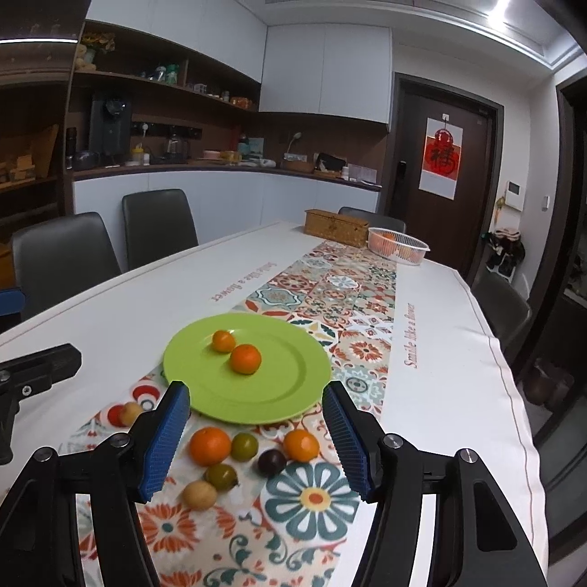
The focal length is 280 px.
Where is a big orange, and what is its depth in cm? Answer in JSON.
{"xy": [210, 445], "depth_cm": 22.4}
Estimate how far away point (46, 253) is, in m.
0.697
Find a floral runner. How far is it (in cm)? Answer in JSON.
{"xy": [278, 530], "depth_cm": 18.1}
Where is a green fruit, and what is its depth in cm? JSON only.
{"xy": [245, 445], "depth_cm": 24.0}
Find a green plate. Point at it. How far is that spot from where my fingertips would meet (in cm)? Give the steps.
Where the fingertips would meet: at (258, 387), depth ≈ 12.9 cm
Green plate: at (291, 379), depth ≈ 34.9 cm
Forward = object depth − fingertip depth = 34.9 − 12.9 = 22.0 cm
Right of the fingertips ≈ 4.3 cm
Down from the fingertips ≈ 5.2 cm
Total distance = √(forward² + right² + down²) = √(22.0² + 4.3² + 5.2²) = 23.0 cm
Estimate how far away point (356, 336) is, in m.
0.462
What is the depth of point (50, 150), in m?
0.718
